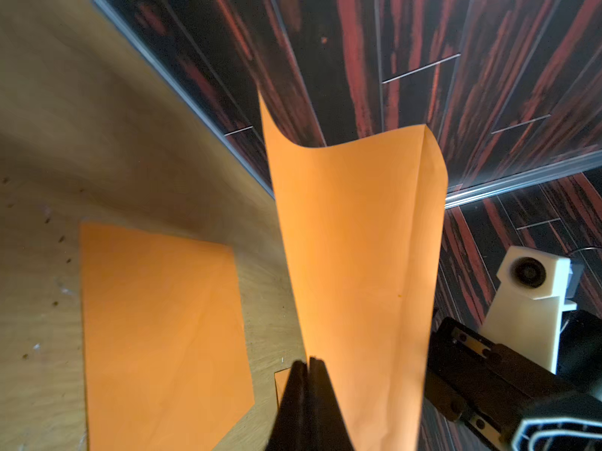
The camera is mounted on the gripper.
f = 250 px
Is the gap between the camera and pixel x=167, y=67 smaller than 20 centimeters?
no
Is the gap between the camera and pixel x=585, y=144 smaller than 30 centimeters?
no
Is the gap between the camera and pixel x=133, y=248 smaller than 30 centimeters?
yes
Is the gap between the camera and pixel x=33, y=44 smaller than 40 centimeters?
yes
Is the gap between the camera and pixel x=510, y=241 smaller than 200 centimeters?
yes
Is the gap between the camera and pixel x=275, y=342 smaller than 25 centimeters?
no
